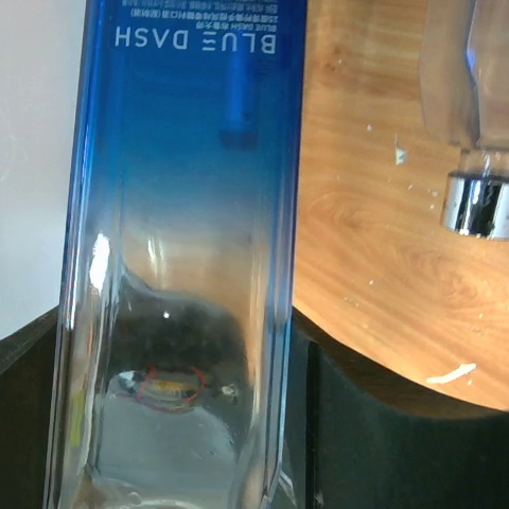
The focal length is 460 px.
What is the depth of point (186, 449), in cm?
11.3
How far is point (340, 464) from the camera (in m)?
0.077
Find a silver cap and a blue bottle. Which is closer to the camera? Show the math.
Silver cap: pixel (495, 204), depth ≈ 16.5 cm
Blue bottle: pixel (179, 264), depth ≈ 11.7 cm
Comparison: 11.7 < 16.5
Answer: blue bottle
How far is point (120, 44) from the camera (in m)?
0.122
